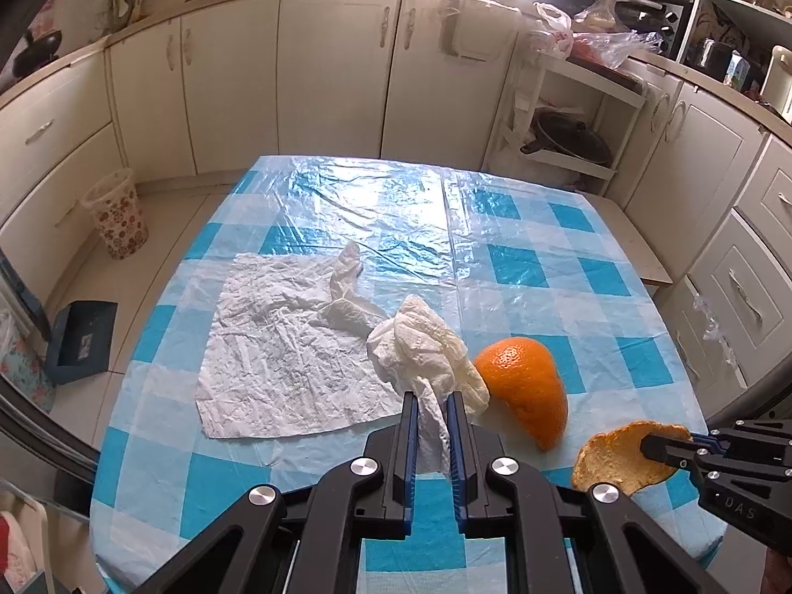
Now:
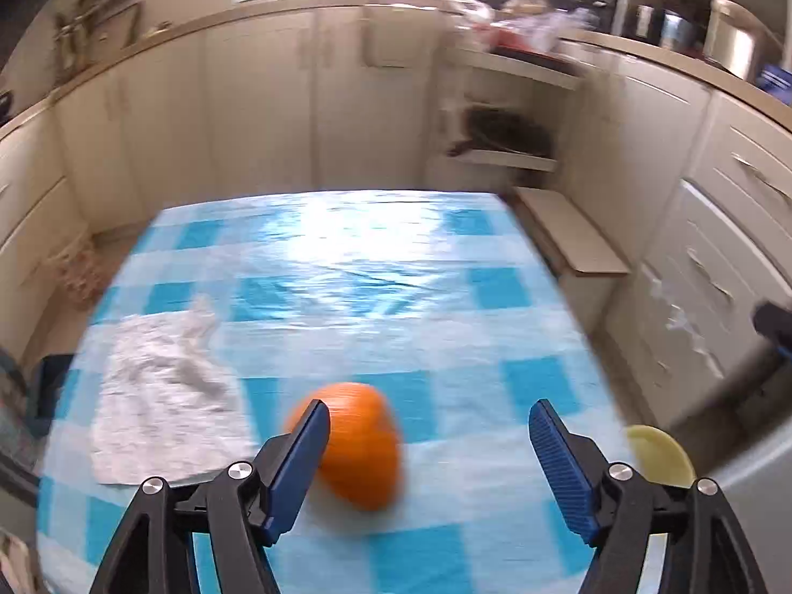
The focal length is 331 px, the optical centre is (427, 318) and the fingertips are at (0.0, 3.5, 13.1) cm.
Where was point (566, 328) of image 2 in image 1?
[656, 318]
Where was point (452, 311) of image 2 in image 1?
[575, 291]
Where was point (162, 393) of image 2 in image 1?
[306, 336]
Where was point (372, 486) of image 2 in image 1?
[551, 429]
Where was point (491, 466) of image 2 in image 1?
[621, 416]
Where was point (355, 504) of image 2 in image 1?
[537, 443]
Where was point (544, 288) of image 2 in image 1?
[636, 283]
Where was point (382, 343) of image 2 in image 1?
[529, 309]
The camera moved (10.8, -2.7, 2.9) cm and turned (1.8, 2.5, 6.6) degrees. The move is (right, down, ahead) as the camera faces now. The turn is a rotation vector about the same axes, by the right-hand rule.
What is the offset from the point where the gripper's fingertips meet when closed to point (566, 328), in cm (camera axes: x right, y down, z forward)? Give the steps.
Same point in image 1: (656, 318)
Lens distortion: too large to triangulate
Depth: about 27.5 cm
Right of the camera: about 12.3 cm
Down from the camera: about 0.9 cm
From the fingertips = (right, down, depth) - fingertips = (12.3, 0.9, 27.5) - (0.0, 3.5, 13.1) = (12.3, -2.6, 14.4) cm
If I closed now, would that point be between the fingertips? no
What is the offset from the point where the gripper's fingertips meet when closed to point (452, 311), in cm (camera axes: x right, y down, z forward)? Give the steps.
Same point in image 1: (575, 291)
Lens distortion: too large to triangulate
Depth: about 27.8 cm
Right of the camera = (x - centre x) * depth / focal length = (452 - 427) * 27.8 / 331 = 2.1 cm
Down from the camera = (y - centre y) * depth / focal length = (311 - 318) * 27.8 / 331 = -0.6 cm
From the fingertips = (right, down, depth) - fingertips = (2.1, -0.6, 27.8) - (0.0, 3.5, 13.1) = (2.1, -4.1, 14.7) cm
If I closed now, would that point be between the fingertips? no
